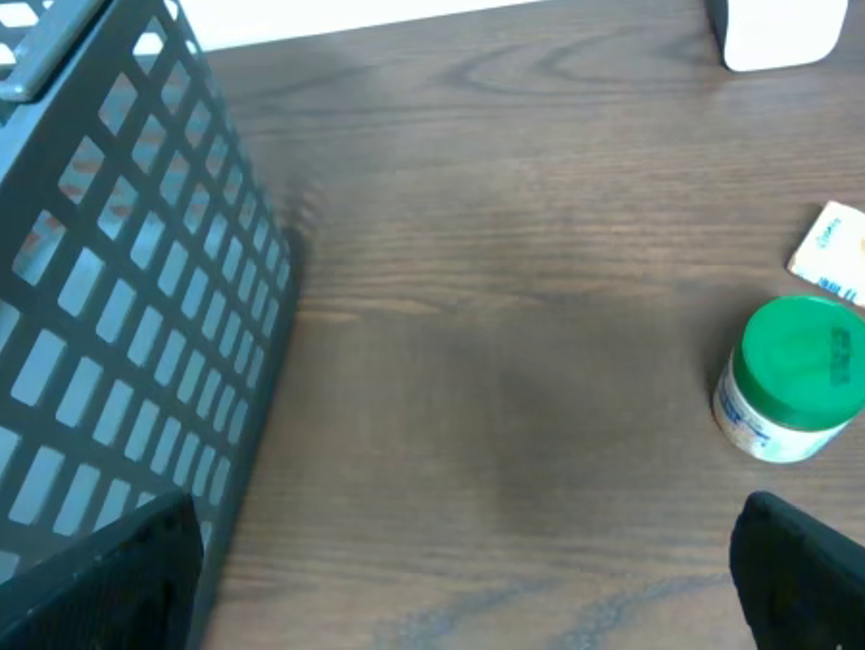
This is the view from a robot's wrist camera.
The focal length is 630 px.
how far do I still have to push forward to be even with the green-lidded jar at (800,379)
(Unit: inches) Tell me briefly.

The green-lidded jar at (800,379): 7.3 inches.

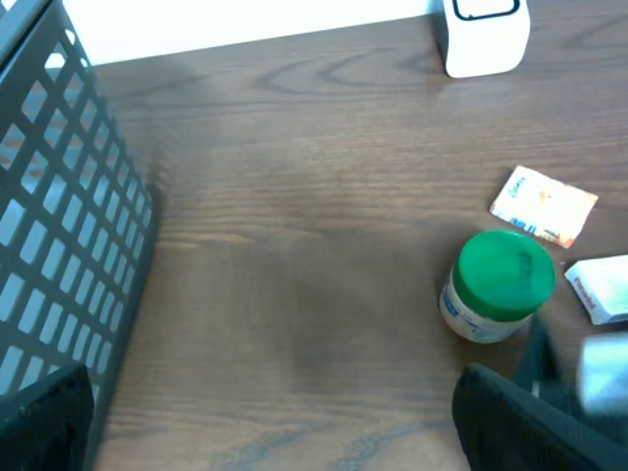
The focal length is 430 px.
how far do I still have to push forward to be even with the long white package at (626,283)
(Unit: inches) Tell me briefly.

The long white package at (626,283): 8.8 inches.

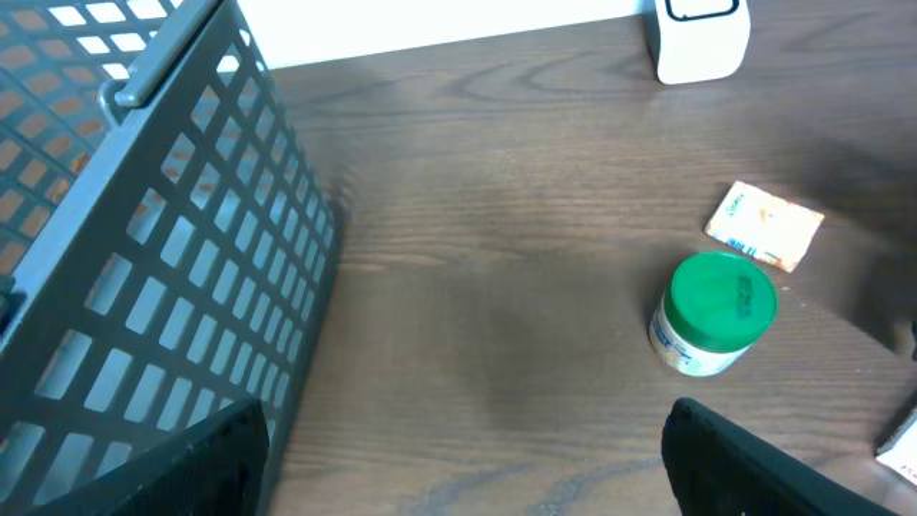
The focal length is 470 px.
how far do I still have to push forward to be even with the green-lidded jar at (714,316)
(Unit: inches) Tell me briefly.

The green-lidded jar at (714,316): 7.3 inches.

